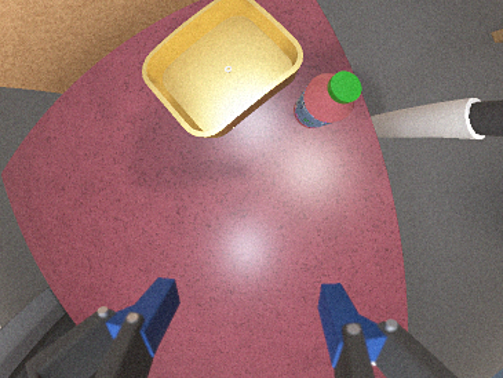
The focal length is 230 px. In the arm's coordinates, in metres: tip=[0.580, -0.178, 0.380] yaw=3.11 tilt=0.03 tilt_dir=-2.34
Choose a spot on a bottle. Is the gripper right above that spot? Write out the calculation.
Bottle: at (323, 101)
Going straight down, the gripper lands at: (260, 186)
Gap right in the image ≈ 0.064 m
Gap up in the image ≈ 0.115 m
Image right, in the arm's axes = (cos(yaw), sin(yaw)) = (cos(3.11), sin(3.11)) = (-1.000, 0.032)
Image up, in the arm's axes = (-sin(yaw), cos(yaw)) = (-0.032, -1.000)
Move = gap right × image right + gap up × image up = 0.064 × (-1.000, 0.032) + 0.115 × (-0.032, -1.000) = (-0.068, -0.113) m
Goal = tip + move = (0.580, -0.178) + (-0.068, -0.113) = (0.512, -0.291) m
Length of the move = √((-0.068)² + (-0.113)²) = 0.132 m
Lined up (within 0.02 m)? 0.132 ≥ 0.02, so no
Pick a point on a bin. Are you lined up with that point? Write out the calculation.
Bin: at (208, 58)
Going straight down, the gripper lands at: (260, 186)
Gap right in the image ≈ -0.086 m
Gap up in the image ≈ 0.216 m
Image right, in the arm's axes = (cos(yaw), sin(yaw)) = (cos(3.11), sin(3.11)) = (-1.000, 0.032)
Image up, in the arm's axes = (-sin(yaw), cos(yaw)) = (-0.032, -1.000)
Move = gap right × image right + gap up × image up = -0.086 × (-1.000, 0.032) + 0.216 × (-0.032, -1.000) = (0.079, -0.219) m
Goal = tip + move = (0.580, -0.178) + (0.079, -0.219) = (0.659, -0.397) m
Length of the move = √(0.079² + (-0.219)²) = 0.233 m
Lined up (within 0.02 m)? 0.233 ≥ 0.02, so no
